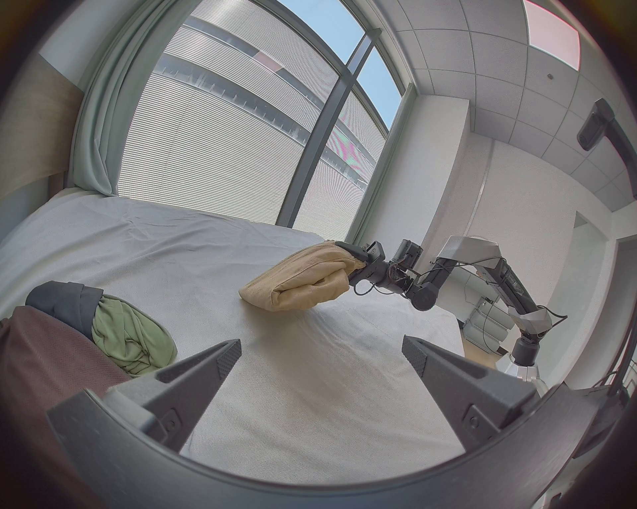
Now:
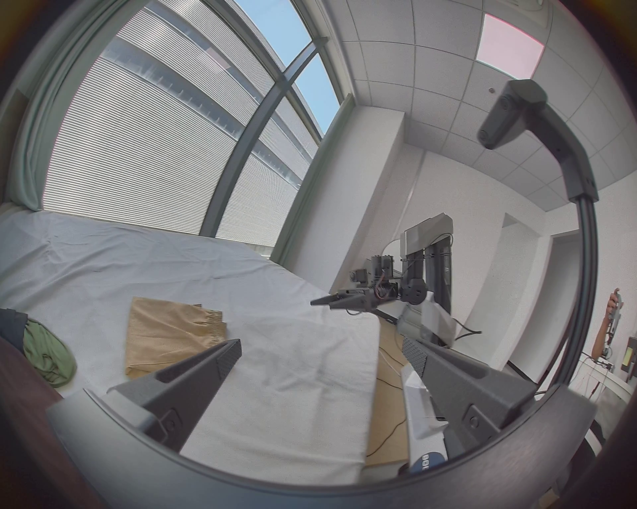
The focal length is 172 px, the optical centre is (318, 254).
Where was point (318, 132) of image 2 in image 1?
[385, 124]
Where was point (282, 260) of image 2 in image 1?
hidden
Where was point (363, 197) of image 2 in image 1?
[436, 190]
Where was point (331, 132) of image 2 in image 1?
[398, 124]
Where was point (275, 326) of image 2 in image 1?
[375, 313]
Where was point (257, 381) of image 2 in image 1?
[376, 365]
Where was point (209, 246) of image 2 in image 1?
[290, 235]
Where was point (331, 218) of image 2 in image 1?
[403, 212]
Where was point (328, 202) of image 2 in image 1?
[399, 195]
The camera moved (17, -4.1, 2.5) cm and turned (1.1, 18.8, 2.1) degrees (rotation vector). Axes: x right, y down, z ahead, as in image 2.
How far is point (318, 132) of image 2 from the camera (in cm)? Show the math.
Match in image 1: (385, 124)
Lens distortion: too large to triangulate
Depth ≈ 205.8 cm
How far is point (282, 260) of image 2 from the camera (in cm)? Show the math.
Match in image 1: hidden, so can't triangulate
Depth ≈ 224.6 cm
